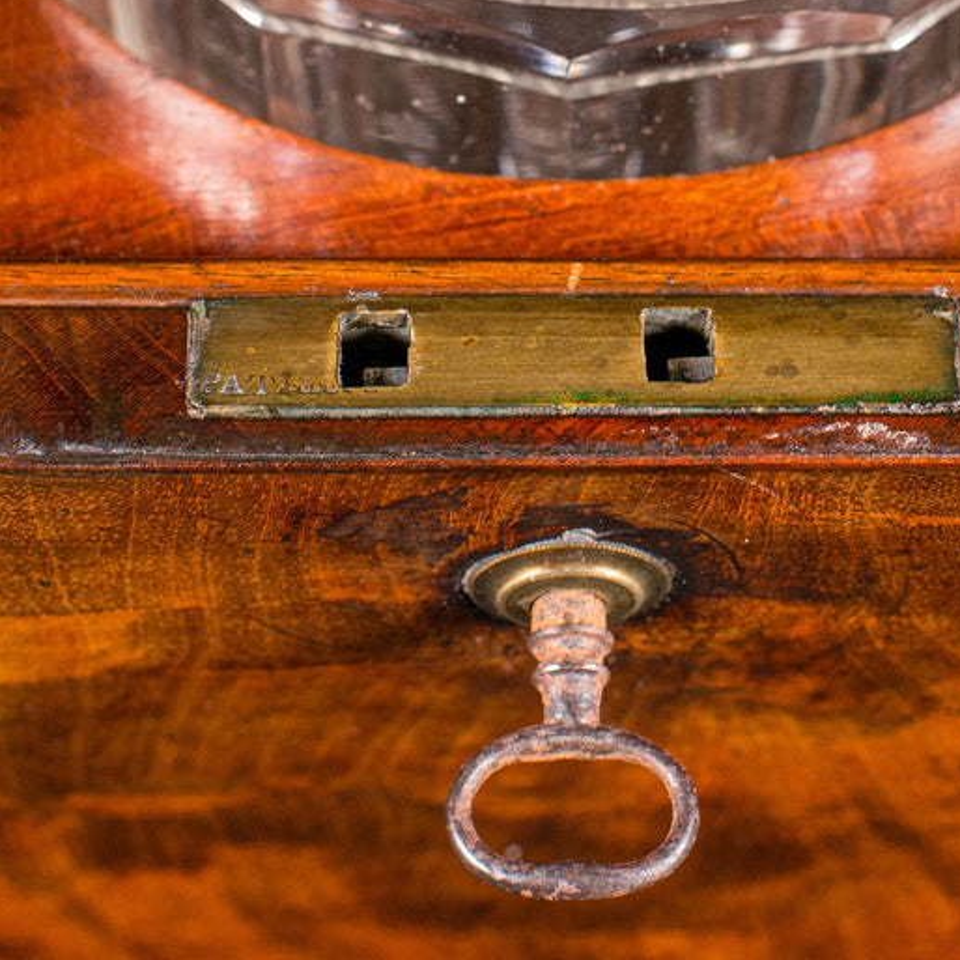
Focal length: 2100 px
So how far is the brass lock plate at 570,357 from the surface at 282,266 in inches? Around 1.0 in.
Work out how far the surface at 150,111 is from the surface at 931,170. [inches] Roughly 2.7 in in a straight line.
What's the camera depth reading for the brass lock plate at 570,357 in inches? I'd say 6.7 in.
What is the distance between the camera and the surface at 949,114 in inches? Estimated at 7.3 in.
